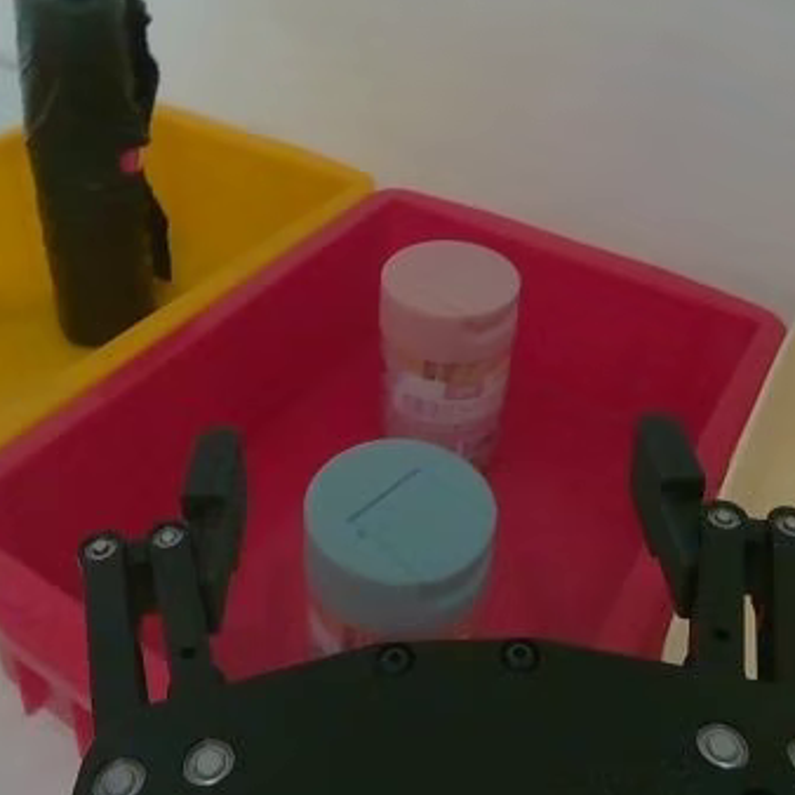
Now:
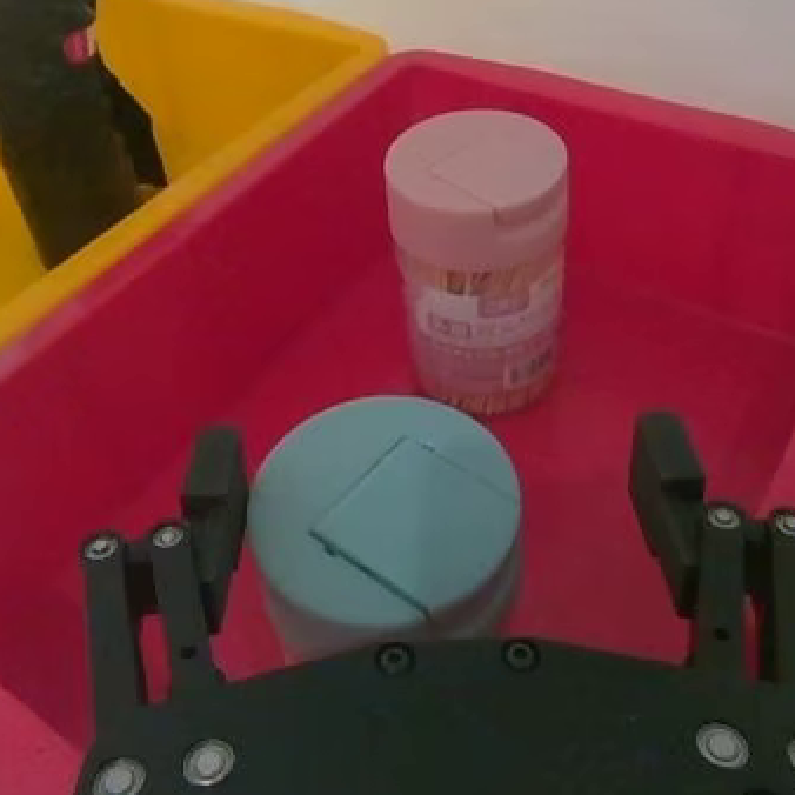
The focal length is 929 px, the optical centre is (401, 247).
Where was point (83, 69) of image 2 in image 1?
[131, 180]
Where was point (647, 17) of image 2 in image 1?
[577, 177]
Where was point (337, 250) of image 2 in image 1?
[323, 343]
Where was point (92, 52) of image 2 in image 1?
[140, 167]
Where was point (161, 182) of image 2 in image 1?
[168, 277]
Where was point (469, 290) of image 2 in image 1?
[439, 377]
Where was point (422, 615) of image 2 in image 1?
[423, 582]
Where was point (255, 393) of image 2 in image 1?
[251, 454]
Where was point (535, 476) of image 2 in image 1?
hidden
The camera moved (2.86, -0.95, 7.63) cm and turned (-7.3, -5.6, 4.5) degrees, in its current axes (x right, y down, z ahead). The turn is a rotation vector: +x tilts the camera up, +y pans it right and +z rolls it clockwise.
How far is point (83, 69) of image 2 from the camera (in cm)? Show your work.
Same point in image 1: (131, 180)
Lens distortion: small
Without the rotation = (131, 180) rotated by (7.3, 5.6, -4.5) degrees = (215, 80)
Parallax in x = 215 - 83 = 132 px
Pixels from centre = 215 - 401 = -186 px
Depth = (focal length × move right - pixels from centre × move ahead) / parallax = (929 × 2.86 - (-186) × 7.63) / 132 = (2656.94 - (-1419.18)) / 132 = 4076.12 / 132 = 30.9 cm
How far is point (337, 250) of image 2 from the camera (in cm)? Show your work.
Same point in image 1: (323, 343)
Lens distortion: small
Without the rotation = (323, 343) rotated by (7.3, 5.6, -4.5) degrees = (417, 226)
Parallax in x = 417 - 337 = 80 px
Pixels from centre = 417 - 401 = 16 px
Depth = (focal length × move right - pixels from centre × move ahead) / parallax = (929 × 2.86 - 16 × 7.63) / 80 = (2656.94 - 122.08) / 80 = 2534.86 / 80 = 31.7 cm
